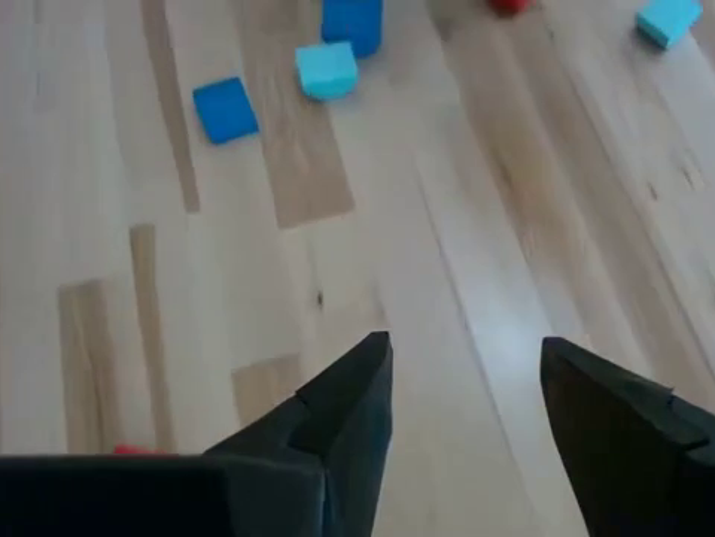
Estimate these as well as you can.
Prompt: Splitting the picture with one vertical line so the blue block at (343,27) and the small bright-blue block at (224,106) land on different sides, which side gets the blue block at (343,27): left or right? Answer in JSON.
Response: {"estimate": "right"}

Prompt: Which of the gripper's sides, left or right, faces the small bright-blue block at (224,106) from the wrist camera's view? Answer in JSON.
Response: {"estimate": "left"}

